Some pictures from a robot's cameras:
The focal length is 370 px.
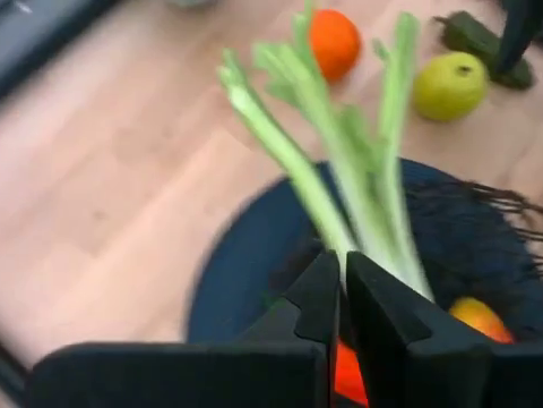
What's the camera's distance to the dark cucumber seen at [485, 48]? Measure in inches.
15.8
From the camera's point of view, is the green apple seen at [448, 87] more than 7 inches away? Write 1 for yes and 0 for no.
1
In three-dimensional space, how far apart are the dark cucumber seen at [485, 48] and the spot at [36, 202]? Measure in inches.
20.9
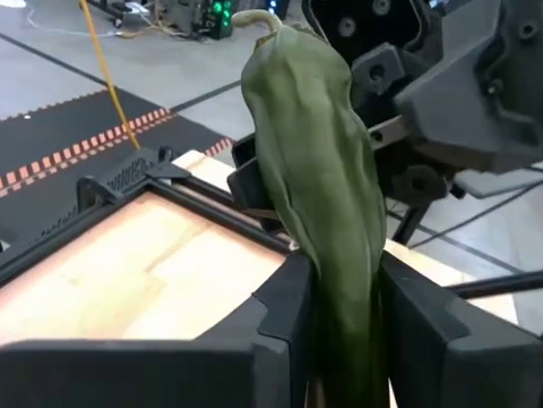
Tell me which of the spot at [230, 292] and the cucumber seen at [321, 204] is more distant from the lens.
spot at [230, 292]
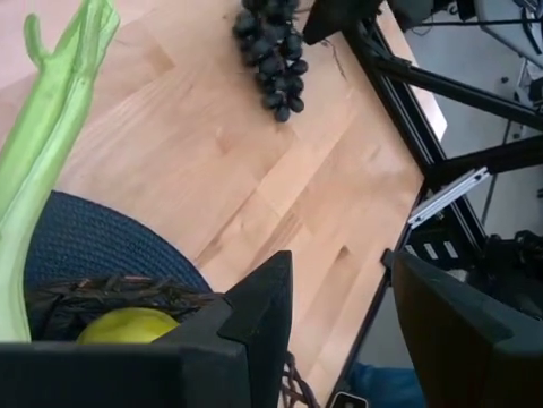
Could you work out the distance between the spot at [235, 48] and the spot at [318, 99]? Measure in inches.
5.1
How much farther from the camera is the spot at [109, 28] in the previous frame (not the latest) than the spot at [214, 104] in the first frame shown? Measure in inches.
141.8
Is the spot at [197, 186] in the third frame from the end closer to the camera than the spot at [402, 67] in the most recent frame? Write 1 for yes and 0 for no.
1
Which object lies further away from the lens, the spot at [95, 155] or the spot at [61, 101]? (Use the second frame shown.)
spot at [61, 101]
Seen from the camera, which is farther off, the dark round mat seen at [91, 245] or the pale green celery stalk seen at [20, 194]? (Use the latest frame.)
dark round mat
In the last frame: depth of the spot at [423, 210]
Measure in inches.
23.0
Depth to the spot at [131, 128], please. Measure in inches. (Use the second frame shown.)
100.4
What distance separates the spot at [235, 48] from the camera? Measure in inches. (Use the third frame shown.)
16.0
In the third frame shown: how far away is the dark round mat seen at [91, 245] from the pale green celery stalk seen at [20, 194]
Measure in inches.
6.2
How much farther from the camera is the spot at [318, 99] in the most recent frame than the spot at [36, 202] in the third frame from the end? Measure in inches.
2.6
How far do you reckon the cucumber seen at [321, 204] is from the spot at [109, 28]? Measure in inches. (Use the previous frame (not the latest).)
184.0
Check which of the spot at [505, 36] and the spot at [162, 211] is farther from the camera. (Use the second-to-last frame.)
spot at [162, 211]
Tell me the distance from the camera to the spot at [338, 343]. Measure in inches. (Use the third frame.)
17.2
